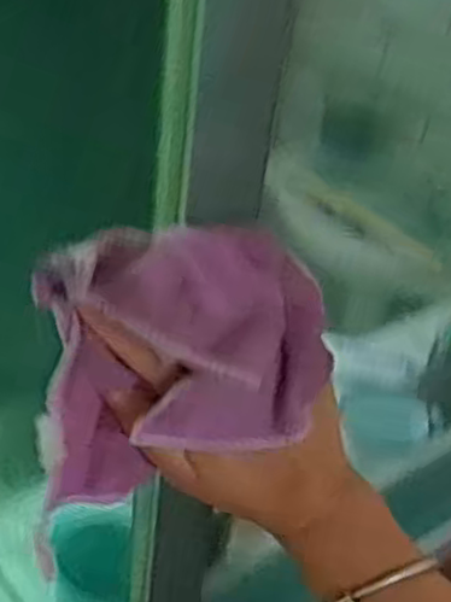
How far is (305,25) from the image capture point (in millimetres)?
1987

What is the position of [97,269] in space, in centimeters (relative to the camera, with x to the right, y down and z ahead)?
(-4.9, -1.2, 33.6)

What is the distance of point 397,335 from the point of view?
3.309ft

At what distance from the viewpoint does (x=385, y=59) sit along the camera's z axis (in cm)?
191.0

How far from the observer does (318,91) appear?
6.489ft

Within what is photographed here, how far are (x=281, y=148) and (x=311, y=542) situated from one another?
163.7 cm

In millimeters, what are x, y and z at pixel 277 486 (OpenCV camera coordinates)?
(24, 86, 404)

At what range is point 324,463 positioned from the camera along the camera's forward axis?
40.8cm

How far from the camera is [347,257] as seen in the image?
1.831 meters

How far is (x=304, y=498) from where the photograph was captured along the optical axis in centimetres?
40.7

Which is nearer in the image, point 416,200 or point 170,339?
point 170,339

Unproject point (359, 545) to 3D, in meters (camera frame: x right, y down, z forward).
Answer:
(0.063, 0.115, 0.409)

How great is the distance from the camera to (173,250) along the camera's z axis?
341 millimetres

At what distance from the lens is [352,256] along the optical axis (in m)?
1.822

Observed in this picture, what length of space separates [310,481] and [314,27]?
1.719 m

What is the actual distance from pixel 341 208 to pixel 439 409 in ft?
3.449

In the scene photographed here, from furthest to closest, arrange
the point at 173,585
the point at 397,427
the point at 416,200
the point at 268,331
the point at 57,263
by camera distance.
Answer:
the point at 416,200
the point at 397,427
the point at 173,585
the point at 268,331
the point at 57,263

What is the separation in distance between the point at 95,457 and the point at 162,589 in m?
0.203

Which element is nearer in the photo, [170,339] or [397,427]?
[170,339]

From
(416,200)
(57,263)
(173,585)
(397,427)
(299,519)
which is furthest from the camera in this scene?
(416,200)

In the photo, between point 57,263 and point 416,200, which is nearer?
point 57,263

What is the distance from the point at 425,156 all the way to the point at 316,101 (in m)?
0.283

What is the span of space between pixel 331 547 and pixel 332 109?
1.646 metres
